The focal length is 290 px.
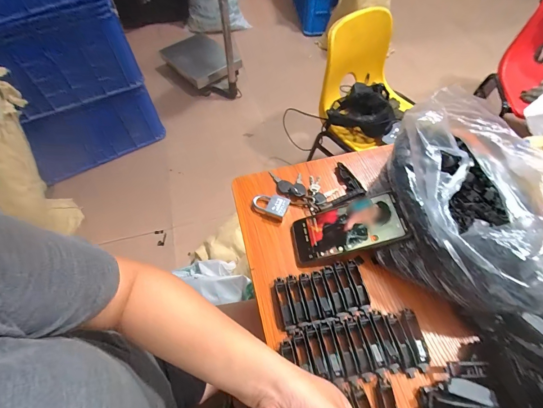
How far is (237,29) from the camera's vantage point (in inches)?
79.24

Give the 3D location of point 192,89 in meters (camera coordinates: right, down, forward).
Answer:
(-0.458, -0.662, 1.671)

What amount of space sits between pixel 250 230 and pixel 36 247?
1.004ft

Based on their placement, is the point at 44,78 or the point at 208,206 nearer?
the point at 44,78

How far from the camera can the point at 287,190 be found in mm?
513

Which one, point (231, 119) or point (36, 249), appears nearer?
point (36, 249)

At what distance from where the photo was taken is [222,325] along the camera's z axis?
1.014 ft

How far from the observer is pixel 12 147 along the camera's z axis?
3.005 ft

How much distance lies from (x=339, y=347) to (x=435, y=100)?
0.385 metres

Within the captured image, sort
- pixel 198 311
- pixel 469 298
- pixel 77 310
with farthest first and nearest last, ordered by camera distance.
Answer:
pixel 469 298, pixel 198 311, pixel 77 310

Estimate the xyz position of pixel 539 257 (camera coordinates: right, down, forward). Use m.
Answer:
(0.292, 0.059, 0.313)

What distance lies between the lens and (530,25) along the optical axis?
3.772 feet

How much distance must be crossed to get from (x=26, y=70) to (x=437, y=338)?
1376 millimetres

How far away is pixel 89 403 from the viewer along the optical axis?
0.683ft

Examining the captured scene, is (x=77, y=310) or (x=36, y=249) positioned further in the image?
(x=77, y=310)

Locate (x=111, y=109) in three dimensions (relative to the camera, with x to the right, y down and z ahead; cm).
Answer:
(-68.3, -40.2, 122.5)

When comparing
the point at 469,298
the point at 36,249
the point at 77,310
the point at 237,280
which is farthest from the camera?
the point at 237,280

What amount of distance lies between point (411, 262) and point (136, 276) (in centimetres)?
35.5

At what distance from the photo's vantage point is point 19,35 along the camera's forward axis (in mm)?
941

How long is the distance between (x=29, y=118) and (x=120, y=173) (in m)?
0.400

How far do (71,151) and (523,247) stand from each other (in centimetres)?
153.9

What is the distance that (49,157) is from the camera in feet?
4.164

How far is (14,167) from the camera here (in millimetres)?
936
